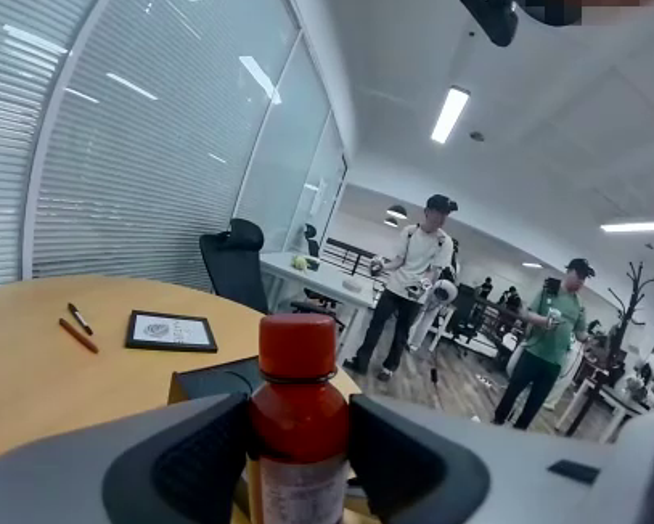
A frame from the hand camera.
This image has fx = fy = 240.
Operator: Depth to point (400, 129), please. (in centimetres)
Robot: 360.6 cm.
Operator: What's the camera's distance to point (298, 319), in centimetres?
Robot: 10.0 cm.
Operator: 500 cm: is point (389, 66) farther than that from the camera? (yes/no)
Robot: No.
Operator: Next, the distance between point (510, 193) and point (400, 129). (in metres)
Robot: 2.169 m.
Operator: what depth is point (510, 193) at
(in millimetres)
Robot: 3711 mm.
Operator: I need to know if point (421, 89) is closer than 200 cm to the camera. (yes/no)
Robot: No.
